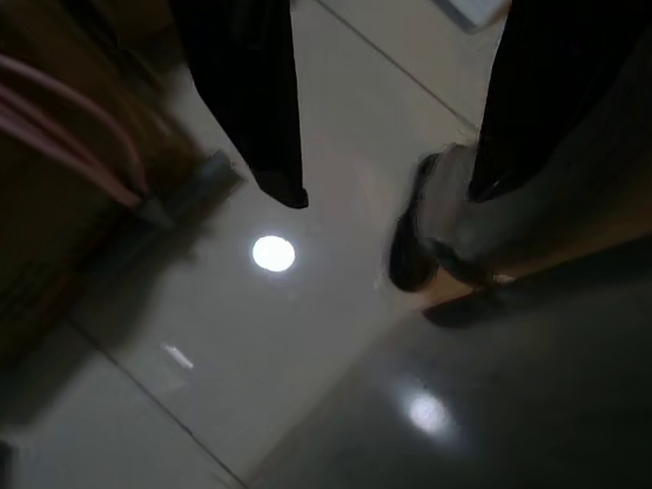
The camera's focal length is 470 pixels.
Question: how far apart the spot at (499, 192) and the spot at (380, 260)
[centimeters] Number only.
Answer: 53.5

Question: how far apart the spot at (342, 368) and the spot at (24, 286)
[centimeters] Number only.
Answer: 37.0

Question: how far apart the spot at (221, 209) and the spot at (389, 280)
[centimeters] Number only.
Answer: 24.4

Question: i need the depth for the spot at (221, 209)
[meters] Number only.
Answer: 0.624

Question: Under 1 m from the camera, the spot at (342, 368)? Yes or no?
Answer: yes

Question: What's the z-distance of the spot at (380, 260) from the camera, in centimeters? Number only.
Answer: 63.7

